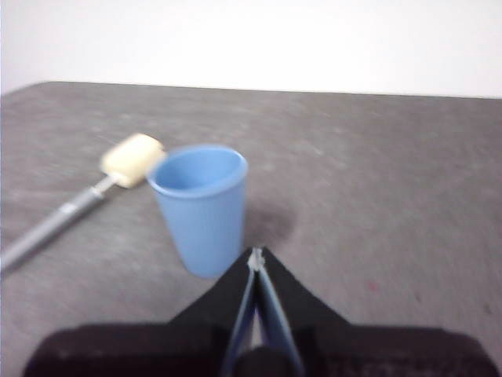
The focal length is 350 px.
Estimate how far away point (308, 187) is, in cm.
45.3
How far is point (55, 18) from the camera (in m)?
0.830
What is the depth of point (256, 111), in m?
0.680
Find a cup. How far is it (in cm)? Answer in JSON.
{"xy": [198, 182], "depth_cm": 34.5}
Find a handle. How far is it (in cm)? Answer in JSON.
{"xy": [86, 200], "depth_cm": 42.6}
